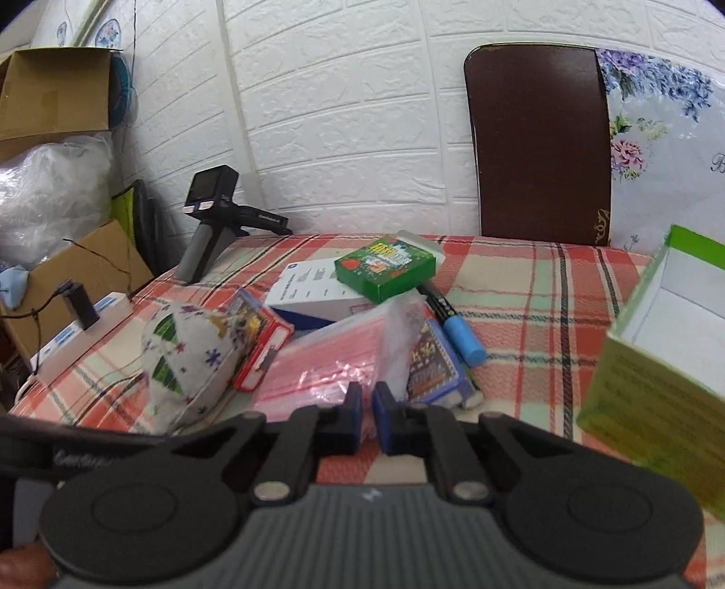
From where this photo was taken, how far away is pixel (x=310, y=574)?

about 3.7 centimetres

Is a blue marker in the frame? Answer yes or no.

yes

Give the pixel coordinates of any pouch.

(x=186, y=357)

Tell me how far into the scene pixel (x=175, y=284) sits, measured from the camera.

about 44.0 centimetres

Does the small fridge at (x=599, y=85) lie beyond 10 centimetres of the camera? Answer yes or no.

not visible

